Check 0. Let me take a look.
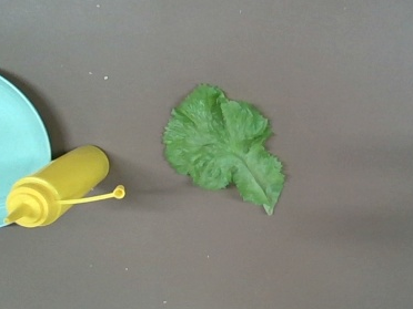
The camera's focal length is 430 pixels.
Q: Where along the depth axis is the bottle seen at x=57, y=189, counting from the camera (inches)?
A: Somewhere near 15.7 inches.
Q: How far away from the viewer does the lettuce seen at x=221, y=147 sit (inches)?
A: About 19.6 inches from the camera.
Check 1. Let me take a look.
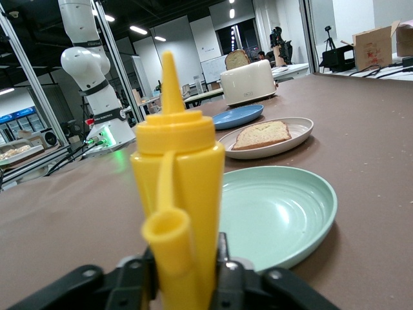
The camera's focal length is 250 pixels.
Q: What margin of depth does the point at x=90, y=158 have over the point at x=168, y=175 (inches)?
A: Approximately 33.4 inches.
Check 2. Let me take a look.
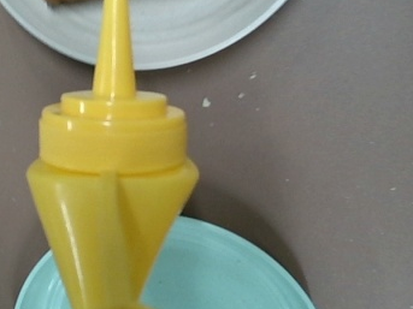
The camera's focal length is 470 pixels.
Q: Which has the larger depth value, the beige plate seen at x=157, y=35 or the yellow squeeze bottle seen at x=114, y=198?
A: I think the beige plate.
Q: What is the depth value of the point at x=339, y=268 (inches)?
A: The camera is 10.9 inches from the point at x=339, y=268.
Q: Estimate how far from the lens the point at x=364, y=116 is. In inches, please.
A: About 10.3 inches.
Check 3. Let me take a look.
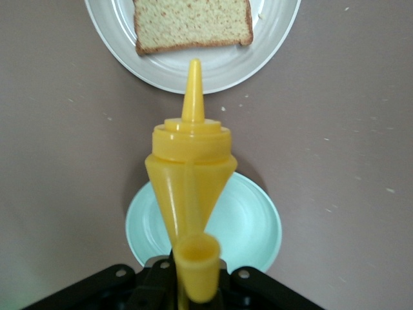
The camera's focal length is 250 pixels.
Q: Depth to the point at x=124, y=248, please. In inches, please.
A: It's 14.4 inches away.
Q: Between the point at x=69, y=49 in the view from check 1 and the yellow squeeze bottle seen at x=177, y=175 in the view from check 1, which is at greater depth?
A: the point at x=69, y=49 in the view from check 1
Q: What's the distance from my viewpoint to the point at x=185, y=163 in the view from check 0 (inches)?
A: Looks like 20.0 inches.
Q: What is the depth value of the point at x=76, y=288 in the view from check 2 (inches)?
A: 4.5 inches from the camera.
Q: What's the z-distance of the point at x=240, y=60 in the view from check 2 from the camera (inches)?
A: 10.4 inches from the camera.
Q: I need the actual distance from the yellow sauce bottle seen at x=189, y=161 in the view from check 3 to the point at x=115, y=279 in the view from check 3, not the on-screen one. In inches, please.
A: roughly 2.4 inches
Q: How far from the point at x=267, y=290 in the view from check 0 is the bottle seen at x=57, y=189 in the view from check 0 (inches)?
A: It comes to 11.7 inches.
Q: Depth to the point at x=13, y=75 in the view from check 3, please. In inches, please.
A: Somewhere near 11.1 inches.
